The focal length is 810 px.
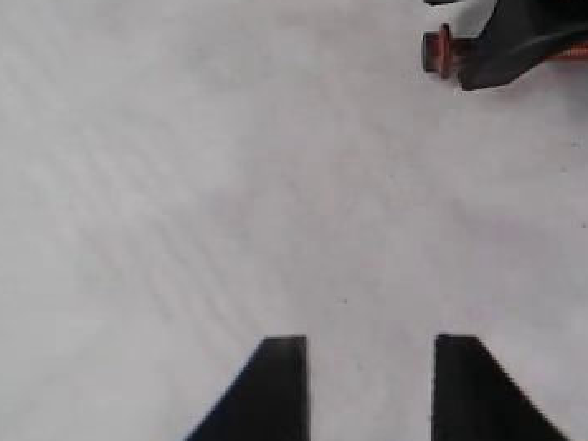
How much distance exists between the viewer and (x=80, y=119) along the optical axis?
0.311m

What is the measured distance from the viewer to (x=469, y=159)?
0.287m

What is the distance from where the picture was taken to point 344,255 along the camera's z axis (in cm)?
28.5

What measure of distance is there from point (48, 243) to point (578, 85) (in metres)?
0.199

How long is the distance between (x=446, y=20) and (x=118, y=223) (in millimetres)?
142

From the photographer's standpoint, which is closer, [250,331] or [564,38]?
[564,38]

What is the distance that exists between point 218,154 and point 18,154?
0.074m

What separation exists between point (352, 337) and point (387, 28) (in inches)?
4.57

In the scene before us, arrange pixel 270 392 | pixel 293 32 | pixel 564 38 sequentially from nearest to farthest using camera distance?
pixel 270 392
pixel 564 38
pixel 293 32

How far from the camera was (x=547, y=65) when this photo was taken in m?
0.292

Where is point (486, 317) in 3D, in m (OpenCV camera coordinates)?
(0.065, 0.033, 0.273)

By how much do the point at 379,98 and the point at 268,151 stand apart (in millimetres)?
45

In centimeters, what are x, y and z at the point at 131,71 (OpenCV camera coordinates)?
(-6.1, -5.6, 31.3)

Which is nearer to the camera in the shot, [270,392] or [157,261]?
[270,392]

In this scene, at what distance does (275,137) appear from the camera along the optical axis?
11.77 inches

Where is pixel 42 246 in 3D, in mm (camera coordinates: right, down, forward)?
(-89, 9, 301)

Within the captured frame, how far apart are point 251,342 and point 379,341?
43 millimetres

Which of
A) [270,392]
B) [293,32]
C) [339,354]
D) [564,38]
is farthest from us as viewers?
[293,32]

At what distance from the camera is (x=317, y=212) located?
0.952 feet

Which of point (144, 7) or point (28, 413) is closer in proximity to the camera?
point (28, 413)

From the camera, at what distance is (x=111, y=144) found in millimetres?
307

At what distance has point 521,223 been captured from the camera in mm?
279

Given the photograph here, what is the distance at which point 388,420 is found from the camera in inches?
10.60
